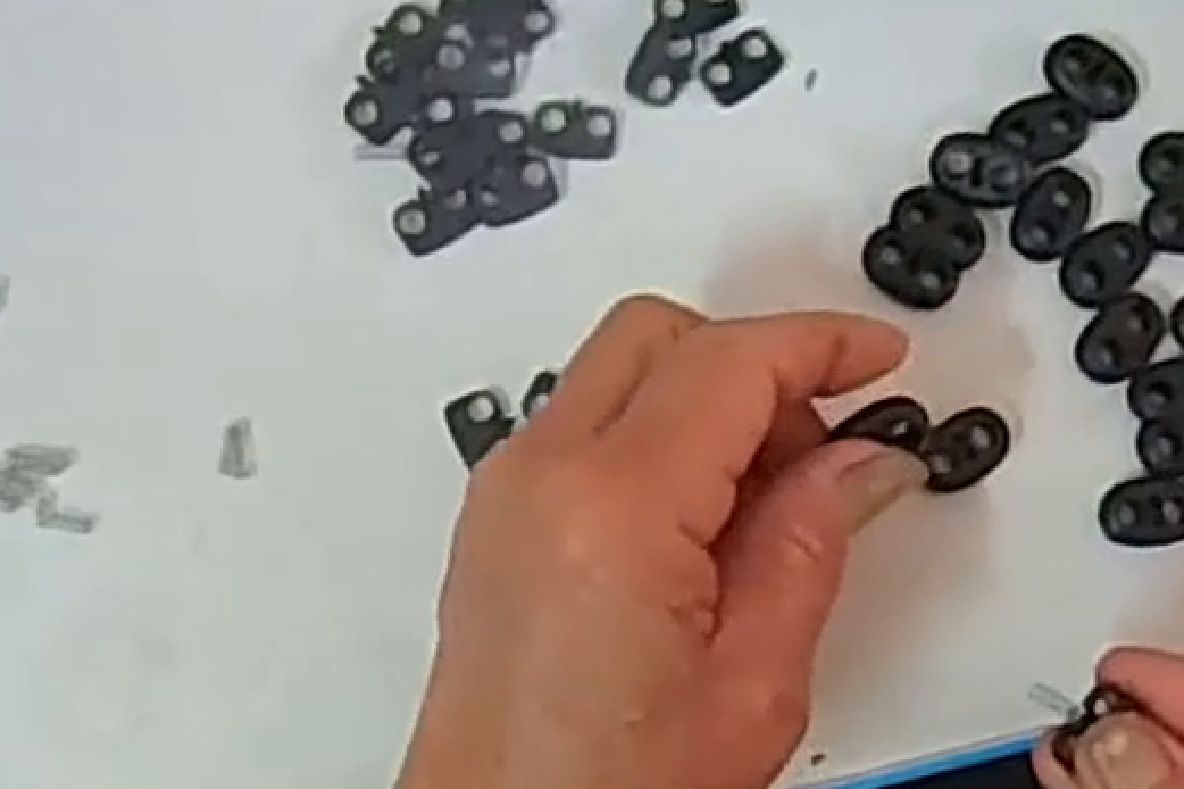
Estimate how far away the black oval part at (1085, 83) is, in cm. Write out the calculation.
Edge pixels: (1051, 44), (1131, 108)
Real size ≈ 2.3 cm
Size in pixels = √((1131 - 1051)² + (108 - 44)²) = 102 px
Focal length ≈ 1680 px
Distance from the camera = focal length · real size / size in pixels = 1680 · 2.3 / 102 = 37.9 cm
